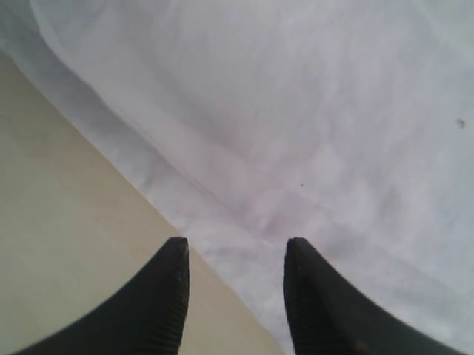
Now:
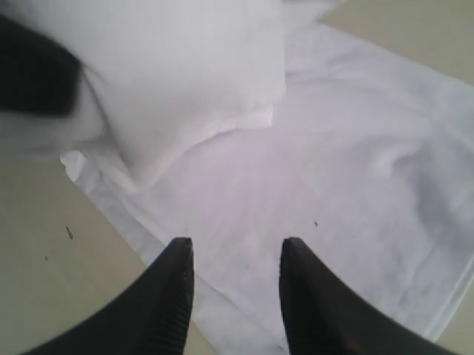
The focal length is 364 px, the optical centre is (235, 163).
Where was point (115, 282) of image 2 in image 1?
[34, 233]
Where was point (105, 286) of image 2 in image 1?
[25, 237]
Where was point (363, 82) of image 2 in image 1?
out of view
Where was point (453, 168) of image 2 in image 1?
out of view
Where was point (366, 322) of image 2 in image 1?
on the gripper
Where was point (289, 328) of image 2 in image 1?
on the gripper
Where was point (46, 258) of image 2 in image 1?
out of view
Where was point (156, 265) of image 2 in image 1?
on the gripper
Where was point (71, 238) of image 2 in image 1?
out of view
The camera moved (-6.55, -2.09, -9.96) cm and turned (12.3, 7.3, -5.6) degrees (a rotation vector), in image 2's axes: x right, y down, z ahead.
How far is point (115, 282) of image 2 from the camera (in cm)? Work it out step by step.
Same point in image 1: (34, 233)
Lens distortion: small
Without the rotation = (34, 233) rotated by (-12.3, -7.3, 5.6) degrees = (-59, 303)
Disparity in x = -59 - 115 = -174 px
Pixels from centre = -59 - 235 = -294 px
Depth = (focal length * move right - pixels from centre * move ahead) / disparity = (364 * (-6.55) - (-294) * (-9.96)) / (-174) = (-2384.2 - 2928.24) / (-174) = -5312.44 / (-174) = 30.5 cm
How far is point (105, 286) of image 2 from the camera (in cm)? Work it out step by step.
Same point in image 1: (25, 237)
Lens distortion: small
Without the rotation = (25, 237) rotated by (-12.3, -7.3, 5.6) degrees = (-72, 307)
Disparity in x = -72 - 105 = -177 px
Pixels from centre = -72 - 235 = -307 px
Depth = (focal length * move right - pixels from centre * move ahead) / disparity = (364 * (-6.55) - (-307) * (-9.96)) / (-177) = (-2384.2 - 3057.72) / (-177) = -5441.92 / (-177) = 30.7 cm
